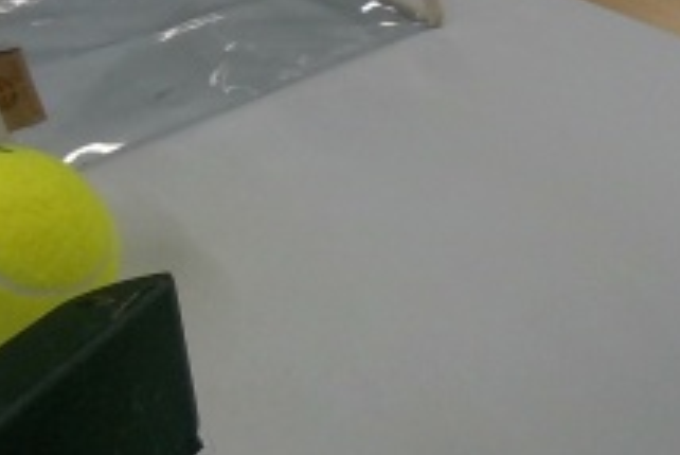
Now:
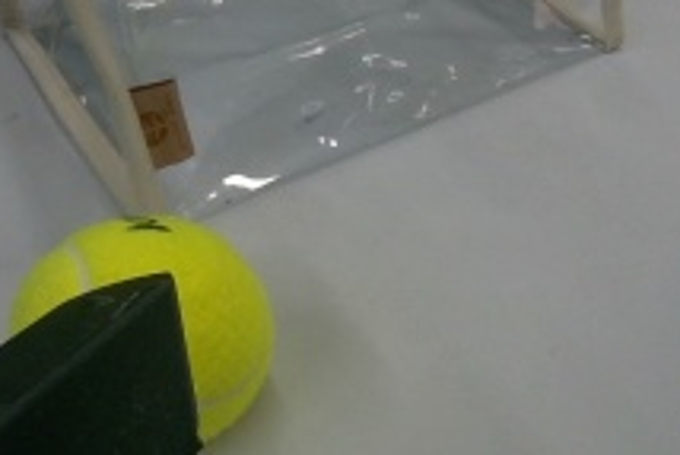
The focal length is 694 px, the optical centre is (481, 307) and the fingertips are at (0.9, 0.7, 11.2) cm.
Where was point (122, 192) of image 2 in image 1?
out of view
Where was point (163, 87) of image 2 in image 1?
[9, 55]
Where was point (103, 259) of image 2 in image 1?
out of view
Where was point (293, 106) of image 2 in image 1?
[145, 84]
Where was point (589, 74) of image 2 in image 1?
[415, 48]
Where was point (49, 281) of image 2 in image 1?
out of view
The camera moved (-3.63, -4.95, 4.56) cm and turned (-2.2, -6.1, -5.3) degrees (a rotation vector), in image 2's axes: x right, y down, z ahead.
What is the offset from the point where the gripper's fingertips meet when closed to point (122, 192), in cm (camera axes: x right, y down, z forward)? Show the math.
Same point in image 1: out of view, so can't triangulate
Estimated depth ≈ 27.8 cm
Right of the camera ≈ -14.5 cm
Down from the camera ≈ -4.7 cm
From the fingertips = (right, down, depth) − fingertips = (-14.5, -4.7, 27.8) − (0.9, 0.7, 11.2) = (-15.4, -5.4, 16.6) cm
Would closing now pinch that exact spot? no
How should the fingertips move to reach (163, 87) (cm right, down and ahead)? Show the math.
Same point in image 1: (9, 55)
Lens distortion: small
With the camera's turn undone = (9, 55) rotated by (2.2, 6.1, 5.3) degrees = (128, 3)
Shift in y = 3 − 87 = -84 px
Pixels from centre = 3 − 307 = -304 px
Depth = (focal length × move down − pixels from centre × move ahead) ÷ shift = (694 × (-4.95) − (-304) × 4.56) ÷ (-84) = (-3435.3 − (-1386.24)) ÷ (-84) = -2049.06 ÷ (-84) = 24.4 cm
Right of the camera = (x − centre x) × depth ÷ focal length = (163 − 481) × 24.4 ÷ 694 = -11.2 cm
Down from the camera = (y − centre y) × depth ÷ focal length = (87 − 307) × 24.4 ÷ 694 = -7.7 cm
From the fingertips = (right, down, depth) − fingertips = (-11.2, -7.7, 24.4) − (0.9, 0.7, 11.2) = (-12.1, -8.4, 13.2) cm
Would closing now pinch that exact spot? no
